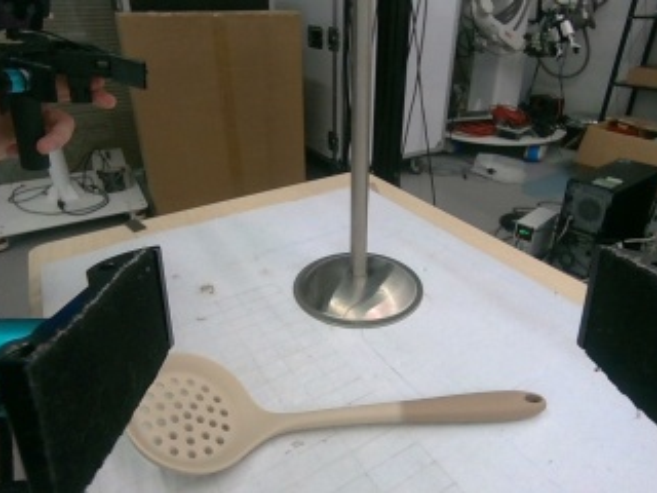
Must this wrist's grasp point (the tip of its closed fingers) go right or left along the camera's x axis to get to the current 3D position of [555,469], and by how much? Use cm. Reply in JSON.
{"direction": "right", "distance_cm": 15.3}

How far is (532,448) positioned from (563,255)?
1561 mm

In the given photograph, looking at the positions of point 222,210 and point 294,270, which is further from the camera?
point 222,210

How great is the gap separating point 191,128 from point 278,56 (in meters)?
0.50

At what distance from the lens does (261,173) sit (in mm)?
2179

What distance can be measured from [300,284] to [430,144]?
2381 mm

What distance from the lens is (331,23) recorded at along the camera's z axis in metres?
2.29

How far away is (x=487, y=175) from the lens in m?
2.62

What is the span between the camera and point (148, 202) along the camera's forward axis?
2.15 meters

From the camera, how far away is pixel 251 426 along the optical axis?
1.150 feet

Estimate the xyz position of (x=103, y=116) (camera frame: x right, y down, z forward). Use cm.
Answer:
(-121.3, -70.4, 238.7)

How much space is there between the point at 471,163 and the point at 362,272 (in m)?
2.52

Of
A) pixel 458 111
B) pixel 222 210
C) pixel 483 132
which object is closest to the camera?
pixel 222 210

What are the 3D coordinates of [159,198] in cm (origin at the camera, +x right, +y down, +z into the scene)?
(-77.6, -22.1, 203.7)

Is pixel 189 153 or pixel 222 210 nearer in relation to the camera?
pixel 222 210

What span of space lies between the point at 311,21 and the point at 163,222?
2087 mm

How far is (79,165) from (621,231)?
2.59 m

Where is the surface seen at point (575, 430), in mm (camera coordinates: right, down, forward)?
(191, 142, 344)

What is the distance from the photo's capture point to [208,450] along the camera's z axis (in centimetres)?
32.5

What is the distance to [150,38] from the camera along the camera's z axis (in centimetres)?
173.1

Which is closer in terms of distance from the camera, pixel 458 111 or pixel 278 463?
pixel 278 463

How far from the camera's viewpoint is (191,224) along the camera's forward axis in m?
0.67

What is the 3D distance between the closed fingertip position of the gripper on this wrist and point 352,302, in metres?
0.38

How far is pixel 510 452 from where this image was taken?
0.33 metres

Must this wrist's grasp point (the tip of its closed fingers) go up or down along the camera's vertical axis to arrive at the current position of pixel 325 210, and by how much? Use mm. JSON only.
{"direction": "up", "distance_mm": 63}

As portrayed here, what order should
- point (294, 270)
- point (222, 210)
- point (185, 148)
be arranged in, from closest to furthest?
1. point (294, 270)
2. point (222, 210)
3. point (185, 148)

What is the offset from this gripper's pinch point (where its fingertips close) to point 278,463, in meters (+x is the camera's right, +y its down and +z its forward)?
(-0.045, 0.152, 0.212)
